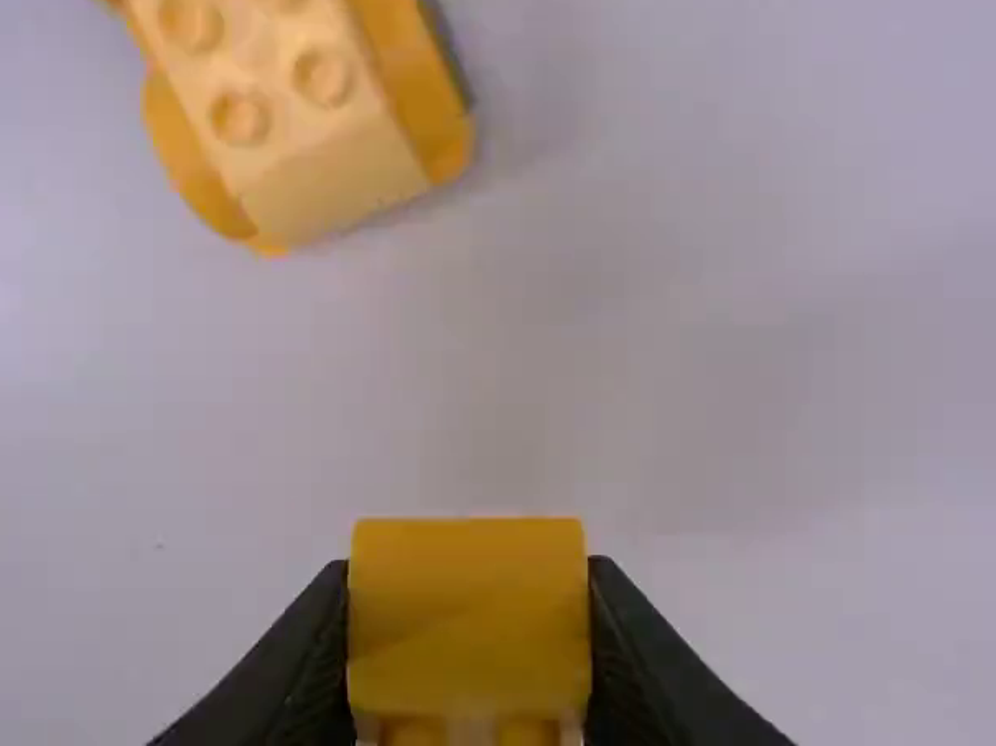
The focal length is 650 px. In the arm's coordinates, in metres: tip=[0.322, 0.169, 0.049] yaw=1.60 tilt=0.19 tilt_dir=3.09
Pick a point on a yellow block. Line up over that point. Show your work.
Yellow block: at (470, 638)
Going straight down, the gripper lands at: (475, 595)
Offset right in the image ~ -0.001 m
Offset up in the image ~ 0.002 m
Image right, in the arm's axes = (cos(yaw), sin(yaw)) = (cos(1.60), sin(1.60)) = (-0.029, 1.000)
Image up, in the arm's axes = (-sin(yaw), cos(yaw)) = (-1.000, -0.029)
Move = offset right * image right + offset up * image up = -0.001 * (-0.029, 1.000) + 0.002 * (-1.000, -0.029) = (-0.002, -0.001) m
New position = tip + move = (0.322, 0.169) + (-0.002, -0.001) = (0.320, 0.168) m
Length of the move = sqrt((-0.002)**2 + (-0.001)**2) = 0.002 m
Lined up before moving (within 0.02 m)? 0.002 < 0.02, so yes
